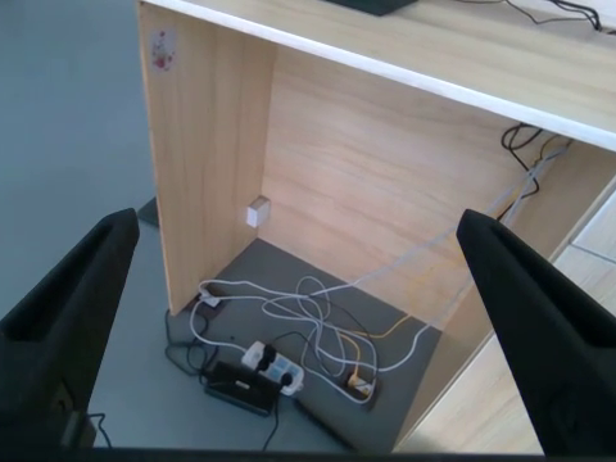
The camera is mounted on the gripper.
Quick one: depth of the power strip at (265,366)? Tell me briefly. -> It's 117 centimetres away.
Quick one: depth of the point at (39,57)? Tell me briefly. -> It's 220 centimetres away.
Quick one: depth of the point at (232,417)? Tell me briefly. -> It's 108 centimetres away.
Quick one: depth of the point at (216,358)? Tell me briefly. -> It's 118 centimetres away.
